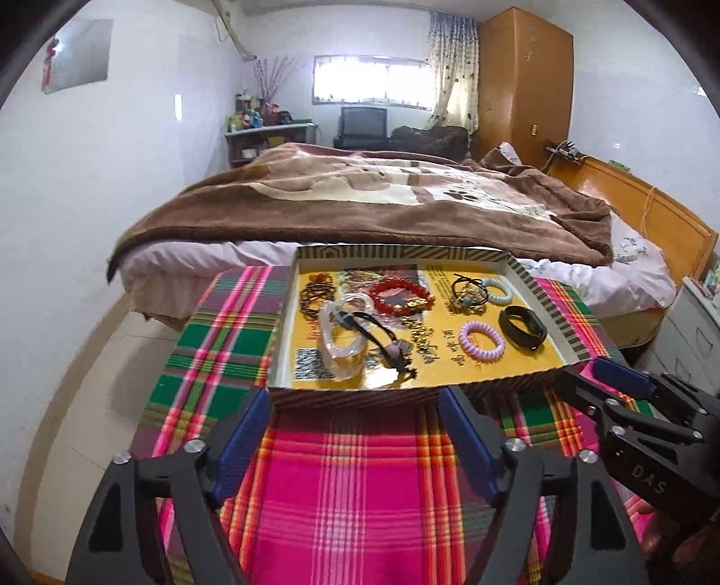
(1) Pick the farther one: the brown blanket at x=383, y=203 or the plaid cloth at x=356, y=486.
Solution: Between the brown blanket at x=383, y=203 and the plaid cloth at x=356, y=486, the one lying at greater depth is the brown blanket.
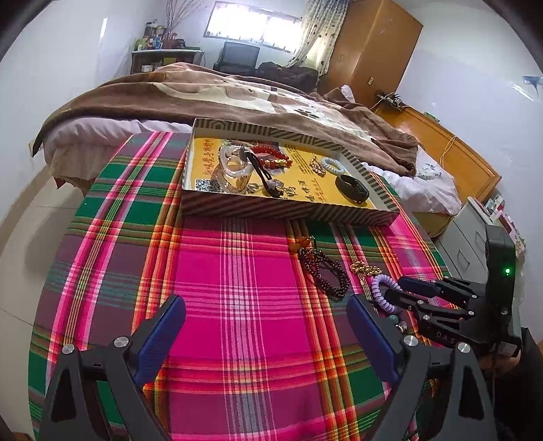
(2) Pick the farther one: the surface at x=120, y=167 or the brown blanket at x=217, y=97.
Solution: Between the surface at x=120, y=167 and the brown blanket at x=217, y=97, the one lying at greater depth is the brown blanket at x=217, y=97.
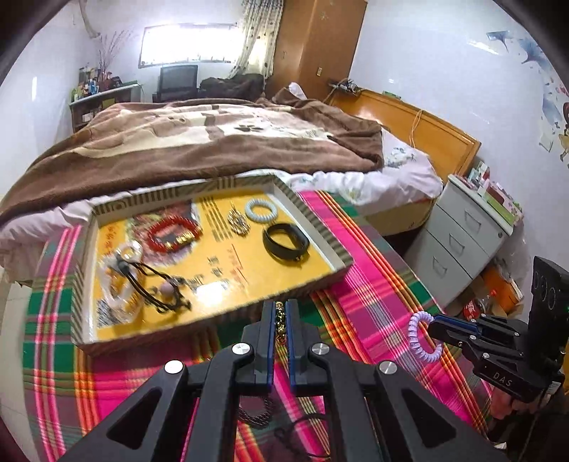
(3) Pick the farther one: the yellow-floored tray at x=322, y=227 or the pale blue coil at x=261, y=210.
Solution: Between the yellow-floored tray at x=322, y=227 and the pale blue coil at x=261, y=210, the one lying at greater depth is the pale blue coil.
